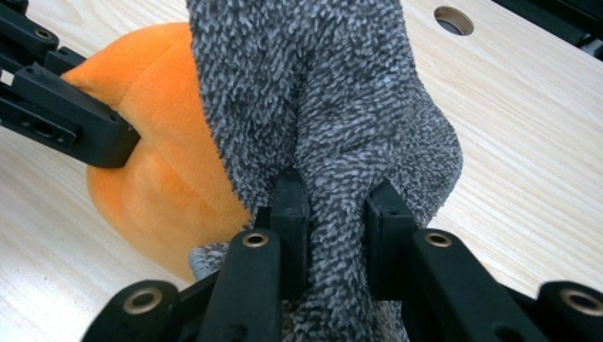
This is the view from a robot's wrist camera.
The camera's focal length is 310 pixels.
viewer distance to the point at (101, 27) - 252 millimeters.
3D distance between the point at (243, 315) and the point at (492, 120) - 317 millimeters.
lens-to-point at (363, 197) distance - 84 millimeters.
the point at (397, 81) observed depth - 90 millimeters.
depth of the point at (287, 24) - 84 millimeters.
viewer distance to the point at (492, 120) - 293 millimeters.
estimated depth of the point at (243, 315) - 50 millimeters.
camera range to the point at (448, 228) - 228 millimeters.
